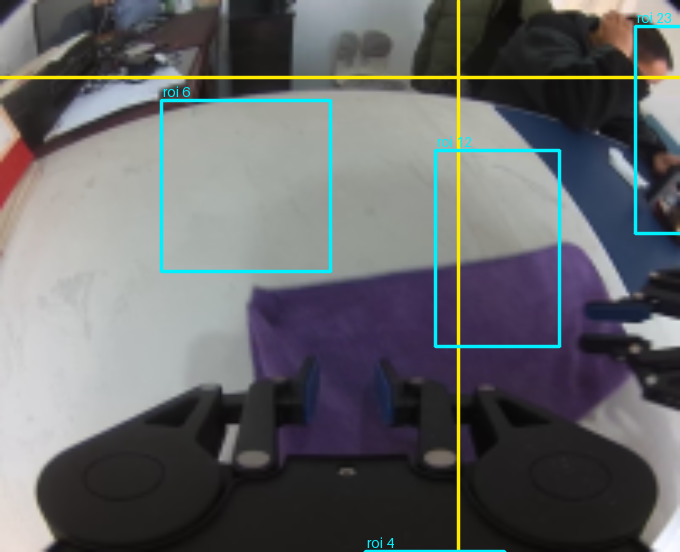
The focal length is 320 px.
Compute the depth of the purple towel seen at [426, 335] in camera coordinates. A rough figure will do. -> 214 mm
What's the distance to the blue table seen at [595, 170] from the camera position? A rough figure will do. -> 411 mm
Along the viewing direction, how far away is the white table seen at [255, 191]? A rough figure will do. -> 268 mm
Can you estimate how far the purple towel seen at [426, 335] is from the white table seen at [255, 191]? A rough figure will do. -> 191 mm
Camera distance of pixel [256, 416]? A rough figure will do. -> 76 mm
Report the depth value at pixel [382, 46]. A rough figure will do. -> 1426 mm
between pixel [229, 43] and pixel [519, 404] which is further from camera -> Pixel [229, 43]
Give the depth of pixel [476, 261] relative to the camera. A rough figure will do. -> 259 mm
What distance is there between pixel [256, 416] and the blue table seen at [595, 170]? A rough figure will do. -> 621 mm
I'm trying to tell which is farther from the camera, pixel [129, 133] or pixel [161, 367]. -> Pixel [129, 133]
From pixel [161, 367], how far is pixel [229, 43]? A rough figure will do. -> 1524 mm
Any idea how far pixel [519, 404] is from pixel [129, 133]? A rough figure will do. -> 474 mm
